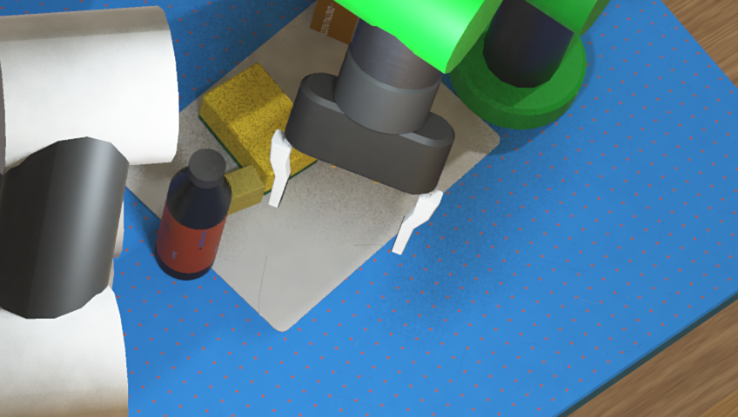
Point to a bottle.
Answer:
(194, 216)

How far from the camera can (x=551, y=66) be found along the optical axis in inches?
107.11

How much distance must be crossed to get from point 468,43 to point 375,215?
468 mm

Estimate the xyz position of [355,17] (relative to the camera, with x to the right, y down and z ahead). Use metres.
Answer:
(-0.012, -0.167, 2.731)

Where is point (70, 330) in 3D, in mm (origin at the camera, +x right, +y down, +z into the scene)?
(-203, 83, 2118)

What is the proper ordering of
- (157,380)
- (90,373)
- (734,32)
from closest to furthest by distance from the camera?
(90,373) < (157,380) < (734,32)

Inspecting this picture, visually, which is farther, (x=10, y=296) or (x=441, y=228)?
(x=441, y=228)

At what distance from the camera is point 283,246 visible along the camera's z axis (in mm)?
2673

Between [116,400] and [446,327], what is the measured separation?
594mm

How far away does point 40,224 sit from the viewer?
2.13 meters

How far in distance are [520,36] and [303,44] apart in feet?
0.69

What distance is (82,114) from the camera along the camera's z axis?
2.13 metres

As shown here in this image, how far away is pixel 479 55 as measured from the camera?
2.75 m

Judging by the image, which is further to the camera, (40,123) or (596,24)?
(596,24)

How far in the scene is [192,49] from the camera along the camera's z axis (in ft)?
9.01

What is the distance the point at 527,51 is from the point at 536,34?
0.102 feet

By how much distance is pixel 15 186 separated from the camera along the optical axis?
214.1 cm

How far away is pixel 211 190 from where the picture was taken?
252.3cm

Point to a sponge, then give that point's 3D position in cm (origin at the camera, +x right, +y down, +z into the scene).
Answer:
(251, 121), at (-10.1, -7.5, 267.6)
